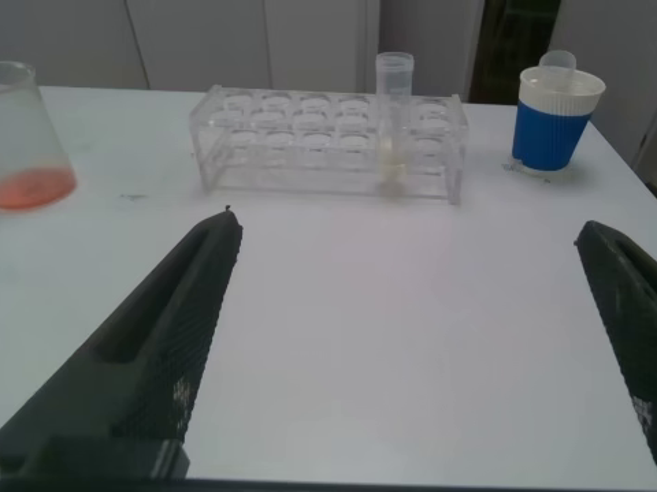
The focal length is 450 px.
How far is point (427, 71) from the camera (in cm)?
123.2
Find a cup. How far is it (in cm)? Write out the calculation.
Location: (559, 93)
Edges: (519, 98), (583, 129)
Size in the image = sqrt((583 - 519)^2 + (129 - 98)^2) = 71 px
Physical size: about 6.8 cm
Depth = focal length * physical size / size in the image = 450 * 6.8 / 71 = 43.1 cm
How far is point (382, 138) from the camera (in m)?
0.382
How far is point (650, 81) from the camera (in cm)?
142.7
